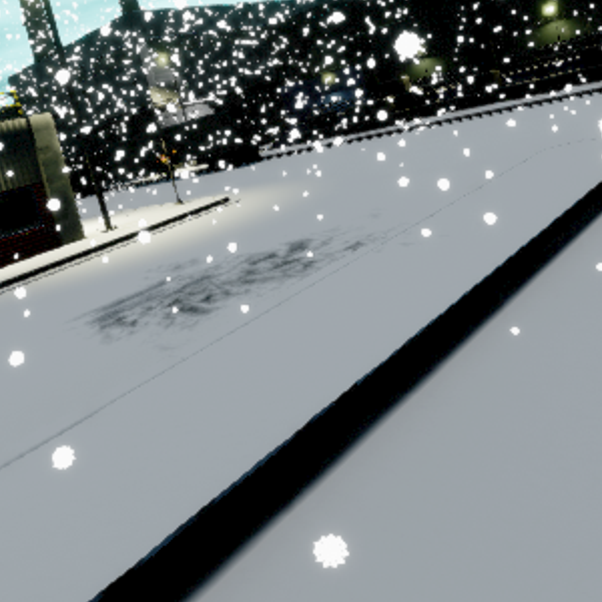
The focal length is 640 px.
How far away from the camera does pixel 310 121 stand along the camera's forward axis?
44.9m

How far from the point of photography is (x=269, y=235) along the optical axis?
1611cm

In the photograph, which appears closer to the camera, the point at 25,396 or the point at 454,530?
the point at 454,530

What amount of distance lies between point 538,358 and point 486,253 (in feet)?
8.30

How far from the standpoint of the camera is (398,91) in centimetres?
4010

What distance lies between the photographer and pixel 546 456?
5648 mm

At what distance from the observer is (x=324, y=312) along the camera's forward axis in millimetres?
8595

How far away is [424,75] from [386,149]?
48.3ft

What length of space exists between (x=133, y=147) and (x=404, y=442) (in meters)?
46.2

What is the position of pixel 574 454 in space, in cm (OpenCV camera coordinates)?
(202, 108, 559)

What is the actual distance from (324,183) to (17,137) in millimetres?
11234

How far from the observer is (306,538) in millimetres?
5247

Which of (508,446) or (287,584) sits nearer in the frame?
(287,584)

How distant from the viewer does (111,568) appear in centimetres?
453

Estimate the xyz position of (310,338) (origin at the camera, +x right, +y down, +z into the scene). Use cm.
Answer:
(6, 37, 781)

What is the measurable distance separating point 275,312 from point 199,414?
9.22 feet

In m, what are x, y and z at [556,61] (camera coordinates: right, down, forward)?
(14.31, -13.71, 36.83)

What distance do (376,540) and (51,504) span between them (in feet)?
8.43

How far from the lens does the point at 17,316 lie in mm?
14037

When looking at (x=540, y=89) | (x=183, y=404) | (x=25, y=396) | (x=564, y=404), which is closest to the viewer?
(x=564, y=404)

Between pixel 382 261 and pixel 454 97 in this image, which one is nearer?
pixel 382 261

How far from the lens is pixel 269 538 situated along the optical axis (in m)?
5.32

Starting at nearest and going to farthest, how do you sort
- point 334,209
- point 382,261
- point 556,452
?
point 556,452
point 382,261
point 334,209
